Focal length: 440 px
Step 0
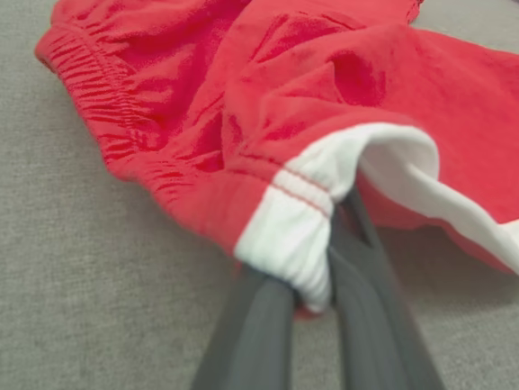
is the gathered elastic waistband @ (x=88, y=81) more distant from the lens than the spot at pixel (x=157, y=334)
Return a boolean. true
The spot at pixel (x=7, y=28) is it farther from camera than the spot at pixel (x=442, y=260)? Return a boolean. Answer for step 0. true
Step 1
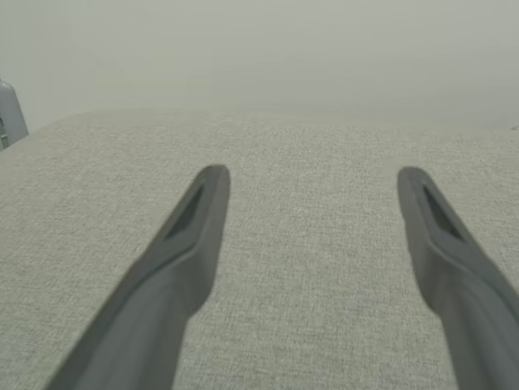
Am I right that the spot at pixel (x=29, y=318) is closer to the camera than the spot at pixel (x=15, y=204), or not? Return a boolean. true
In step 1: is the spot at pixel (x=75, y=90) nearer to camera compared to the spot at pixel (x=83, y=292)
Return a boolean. false
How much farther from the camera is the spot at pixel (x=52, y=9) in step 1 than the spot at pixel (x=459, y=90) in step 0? 56 cm
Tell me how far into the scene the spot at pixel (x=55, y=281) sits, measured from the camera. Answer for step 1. 28 cm
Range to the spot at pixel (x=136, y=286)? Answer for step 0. 16 cm
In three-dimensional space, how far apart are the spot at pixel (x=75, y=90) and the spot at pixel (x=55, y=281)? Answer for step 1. 67 cm
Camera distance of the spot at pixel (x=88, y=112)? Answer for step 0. 17 cm
